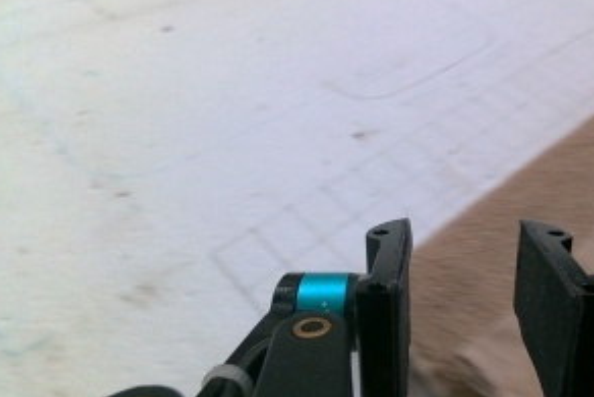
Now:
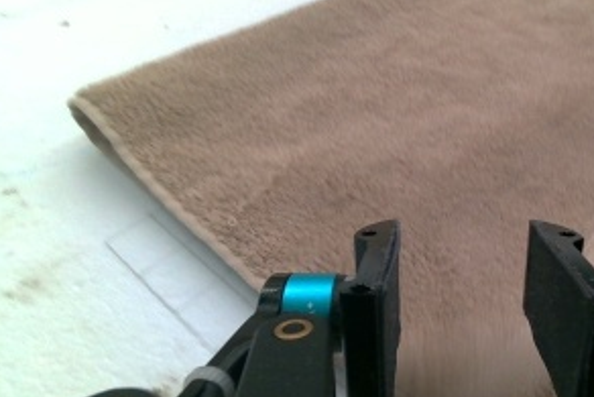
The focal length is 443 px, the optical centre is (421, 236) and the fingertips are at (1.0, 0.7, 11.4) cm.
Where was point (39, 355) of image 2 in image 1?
[155, 362]
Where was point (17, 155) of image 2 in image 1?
[128, 158]
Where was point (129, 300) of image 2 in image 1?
[235, 315]
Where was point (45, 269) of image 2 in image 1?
[158, 276]
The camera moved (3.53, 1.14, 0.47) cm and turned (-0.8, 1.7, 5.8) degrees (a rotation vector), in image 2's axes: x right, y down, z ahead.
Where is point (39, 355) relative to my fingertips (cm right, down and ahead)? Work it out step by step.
Same point in image 1: (155, 362)
Lens distortion: small
Without the rotation = (155, 362) rotated by (0.8, -1.7, -5.8) degrees = (152, 385)
Parallax in x = 152 - 39 = 113 px
Pixels from centre = 152 - 421 = -269 px
Depth = (focal length × move right - pixels from centre × move ahead) / parallax = (443 × 3.53 - (-269) × 0.47) / 113 = (1563.79 - (-126.43)) / 113 = 1690.22 / 113 = 15.0 cm
Right of the camera ≈ -13.1 cm
Down from the camera ≈ 4.1 cm
Offset = (right, down, depth) - fingertips = (-13.1, 4.1, 15.0) - (1.0, 0.7, 11.4) = (-14.1, 3.4, 3.6) cm
Is that point where the fingertips would close? no
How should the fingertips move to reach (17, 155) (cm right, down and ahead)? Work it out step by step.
Same point in image 1: (128, 158)
Lens distortion: small
Without the rotation = (128, 158) rotated by (0.8, -1.7, -5.8) degrees = (101, 181)
Parallax in x = 101 - 17 = 84 px
Pixels from centre = 101 - 421 = -320 px
Depth = (focal length × move right - pixels from centre × move ahead) / parallax = (443 × 3.53 - (-320) × 0.47) / 84 = (1563.79 - (-150.4)) / 84 = 1714.19 / 84 = 20.4 cm
Right of the camera ≈ -18.8 cm
Down from the camera ≈ -3.8 cm
Offset = (right, down, depth) - fingertips = (-18.8, -3.8, 20.4) - (1.0, 0.7, 11.4) = (-19.8, -4.5, 9.0) cm
Is that point where the fingertips would close? no
